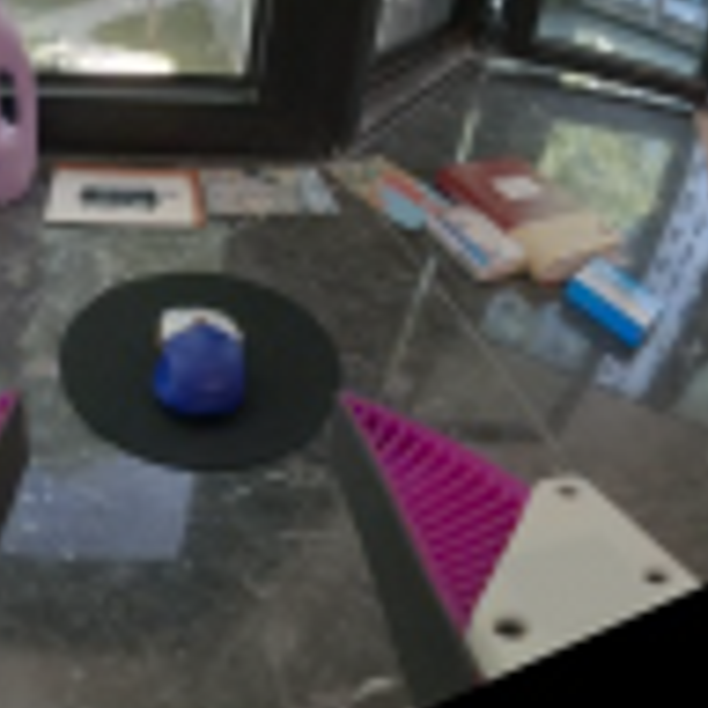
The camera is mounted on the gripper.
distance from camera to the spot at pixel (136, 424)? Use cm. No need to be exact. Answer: 44
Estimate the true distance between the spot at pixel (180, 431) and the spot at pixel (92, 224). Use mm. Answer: 270
